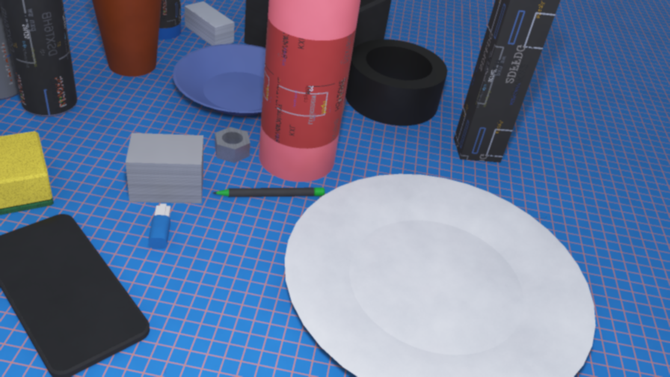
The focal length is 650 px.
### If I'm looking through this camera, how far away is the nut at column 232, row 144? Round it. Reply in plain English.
The depth is 0.62 meters.

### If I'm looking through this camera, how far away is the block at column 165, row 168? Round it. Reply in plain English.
The depth is 0.55 meters.

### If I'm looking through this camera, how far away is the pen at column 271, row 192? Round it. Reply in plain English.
The depth is 0.59 meters.

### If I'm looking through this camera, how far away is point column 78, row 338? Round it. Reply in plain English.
The depth is 0.45 meters.

